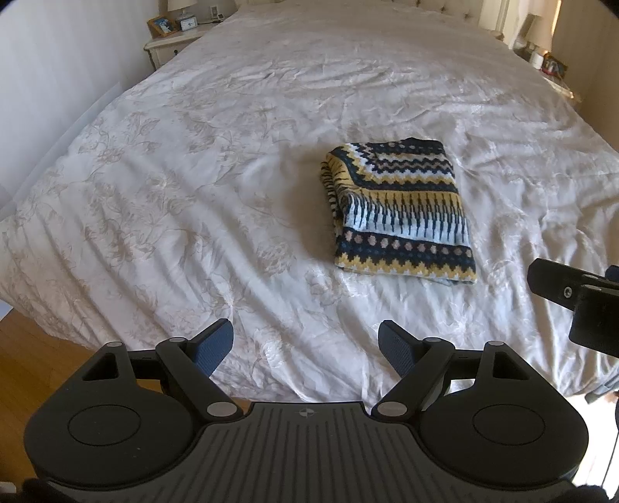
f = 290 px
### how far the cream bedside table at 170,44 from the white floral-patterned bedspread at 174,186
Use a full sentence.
The real-world distance between the cream bedside table at 170,44 and the white floral-patterned bedspread at 174,186 is approximately 155.7 cm.

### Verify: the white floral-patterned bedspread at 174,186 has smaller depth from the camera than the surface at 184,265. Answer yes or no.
No.

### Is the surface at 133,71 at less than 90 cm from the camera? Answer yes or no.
No.

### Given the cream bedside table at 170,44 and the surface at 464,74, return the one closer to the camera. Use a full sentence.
Depth-wise, of the cream bedside table at 170,44 and the surface at 464,74, the nearer is the surface at 464,74.

